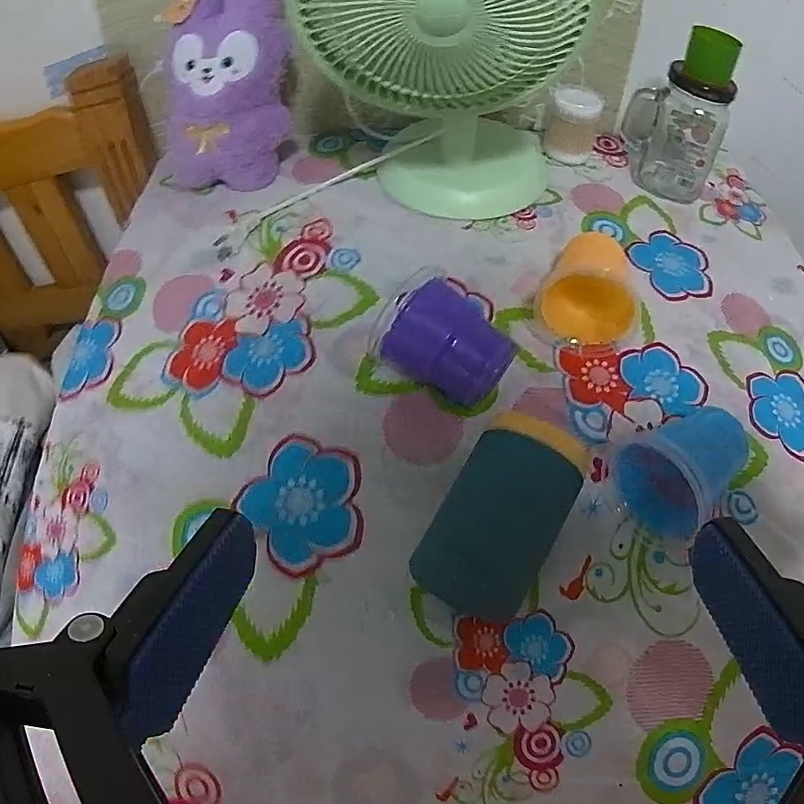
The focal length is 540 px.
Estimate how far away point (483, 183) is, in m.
0.496
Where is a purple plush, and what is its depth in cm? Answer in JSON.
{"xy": [224, 83], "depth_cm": 42.0}
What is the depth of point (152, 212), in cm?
48.0
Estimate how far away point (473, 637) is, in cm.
28.1
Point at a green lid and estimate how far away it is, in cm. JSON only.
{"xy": [713, 56], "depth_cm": 41.3}
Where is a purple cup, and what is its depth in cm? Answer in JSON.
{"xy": [444, 339], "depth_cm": 33.6}
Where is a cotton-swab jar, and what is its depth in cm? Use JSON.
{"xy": [573, 122], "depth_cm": 52.2}
